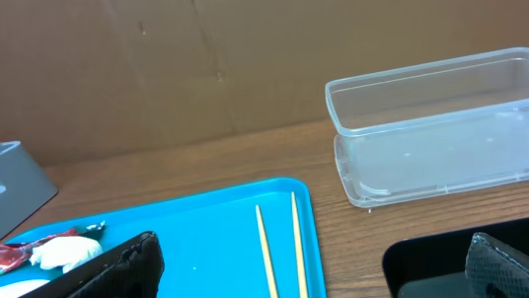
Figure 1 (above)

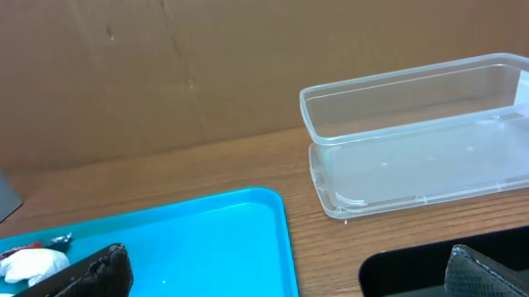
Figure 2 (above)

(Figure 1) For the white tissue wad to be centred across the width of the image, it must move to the right.
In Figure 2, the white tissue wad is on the left.
